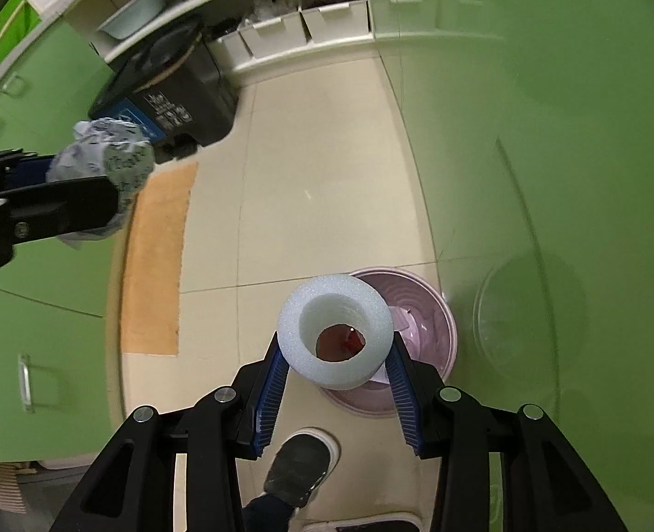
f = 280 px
Q: Which of the two, point (x=502, y=422) or point (x=251, y=237), is further from the camera?
A: Point (x=251, y=237)
Q: How far are point (x=506, y=73) and point (x=251, y=237) from each other?
A: 61.3 centimeters
Q: Find the real distance, not the image one, between point (x=353, y=27) and point (x=323, y=99).
A: 30.1 centimeters
